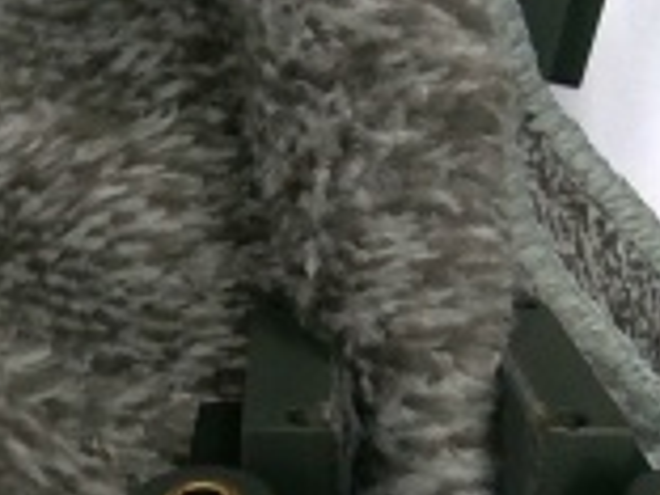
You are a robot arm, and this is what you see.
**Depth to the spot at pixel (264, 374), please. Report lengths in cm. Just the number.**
8.1

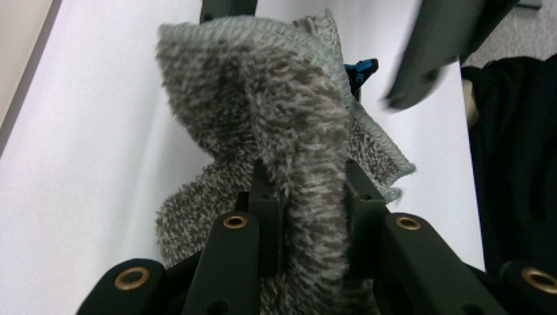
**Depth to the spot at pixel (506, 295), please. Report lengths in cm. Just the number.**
5.6

